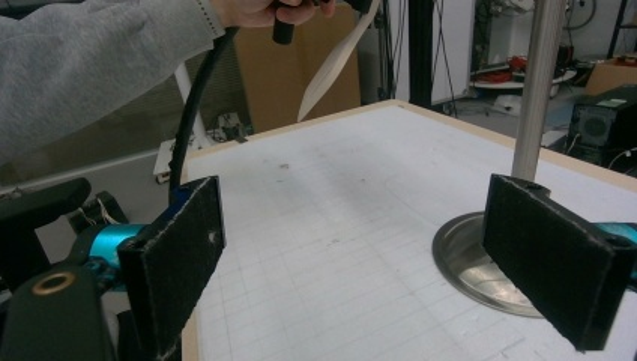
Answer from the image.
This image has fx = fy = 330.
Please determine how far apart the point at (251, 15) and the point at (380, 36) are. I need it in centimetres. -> 207.0
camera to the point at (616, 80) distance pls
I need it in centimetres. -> 227.7
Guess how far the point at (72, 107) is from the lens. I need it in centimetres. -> 33.5
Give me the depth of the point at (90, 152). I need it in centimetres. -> 264.9
